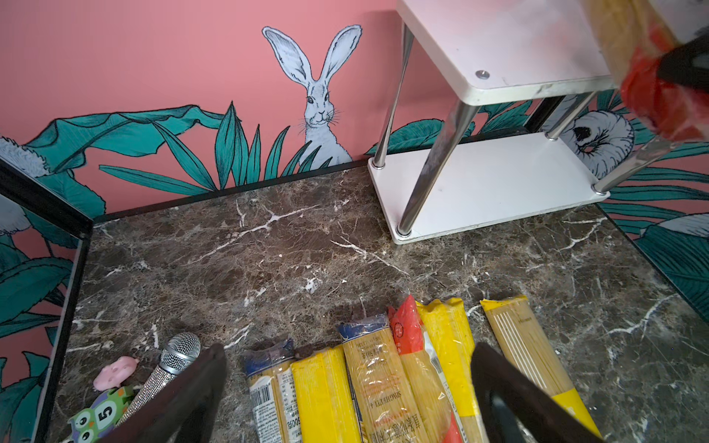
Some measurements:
- Tell me the distance from the viewpoint to the spot at pixel 345,25.
- 41.9 centimetres
- Which has more distance from the camera: the spot at pixel 124,281 or the spot at pixel 215,57?
- the spot at pixel 124,281
- How far are the spot at pixel 422,382 and the spot at pixel 500,64 from each other?
- 38.4 centimetres
- checking depth order, the spot at pixel 422,382 or the spot at pixel 500,64 nearer the camera?
- the spot at pixel 500,64
